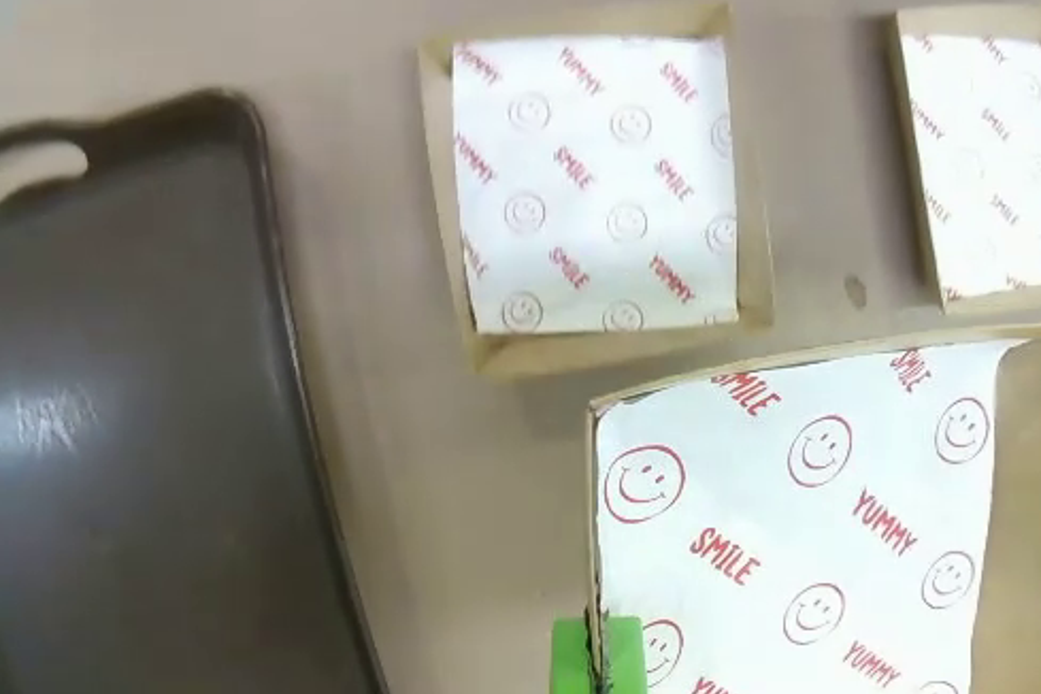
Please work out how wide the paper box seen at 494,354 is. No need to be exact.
0.14 m

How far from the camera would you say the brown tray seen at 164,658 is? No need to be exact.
0.34 m

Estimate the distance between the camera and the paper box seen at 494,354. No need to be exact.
0.33 m

